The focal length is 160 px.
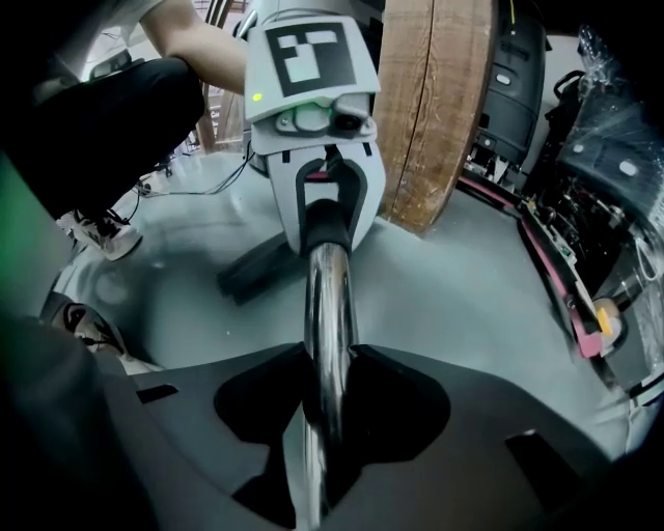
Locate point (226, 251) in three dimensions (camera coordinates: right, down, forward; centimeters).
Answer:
(-17.6, -2.7, 22.7)

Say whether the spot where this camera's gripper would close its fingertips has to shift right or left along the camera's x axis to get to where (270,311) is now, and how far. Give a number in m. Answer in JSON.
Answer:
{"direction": "left", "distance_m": 0.067}

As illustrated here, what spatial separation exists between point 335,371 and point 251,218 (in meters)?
0.313

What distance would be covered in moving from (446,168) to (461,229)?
209 mm

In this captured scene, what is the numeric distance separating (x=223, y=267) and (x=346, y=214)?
19.2 centimetres

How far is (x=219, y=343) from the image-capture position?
0.140 meters

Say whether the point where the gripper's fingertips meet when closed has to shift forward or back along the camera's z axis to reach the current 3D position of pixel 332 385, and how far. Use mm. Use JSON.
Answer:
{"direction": "back", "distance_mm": 30}

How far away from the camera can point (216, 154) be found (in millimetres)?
930

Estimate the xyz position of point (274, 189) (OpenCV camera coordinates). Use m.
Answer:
(-0.052, -0.069, 0.123)

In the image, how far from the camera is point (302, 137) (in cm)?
10.8

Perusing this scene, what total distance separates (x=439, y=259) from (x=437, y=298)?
3.30 inches

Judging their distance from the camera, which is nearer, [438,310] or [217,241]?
[438,310]

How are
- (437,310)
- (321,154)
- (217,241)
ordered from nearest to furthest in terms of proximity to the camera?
(321,154) → (437,310) → (217,241)

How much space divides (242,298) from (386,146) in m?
0.314

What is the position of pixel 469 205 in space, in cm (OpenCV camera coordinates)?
(48.9, -22.4, 43.8)

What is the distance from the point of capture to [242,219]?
0.288 meters

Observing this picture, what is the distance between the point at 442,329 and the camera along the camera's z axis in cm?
16.2

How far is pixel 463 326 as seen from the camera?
0.537 ft

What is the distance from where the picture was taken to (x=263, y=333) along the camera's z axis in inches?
6.06

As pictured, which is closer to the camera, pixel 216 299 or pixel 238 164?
pixel 216 299

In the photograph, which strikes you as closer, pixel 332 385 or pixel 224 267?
pixel 332 385

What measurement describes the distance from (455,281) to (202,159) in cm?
159.7

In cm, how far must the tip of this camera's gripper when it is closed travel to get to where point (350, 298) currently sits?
3.7

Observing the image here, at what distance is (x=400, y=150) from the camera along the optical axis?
0.666ft

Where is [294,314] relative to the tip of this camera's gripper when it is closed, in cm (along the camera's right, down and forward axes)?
(-3.8, 0.0, 6.4)

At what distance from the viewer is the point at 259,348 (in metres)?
0.143

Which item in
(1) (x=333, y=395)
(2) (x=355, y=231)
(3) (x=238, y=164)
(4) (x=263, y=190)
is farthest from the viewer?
(3) (x=238, y=164)
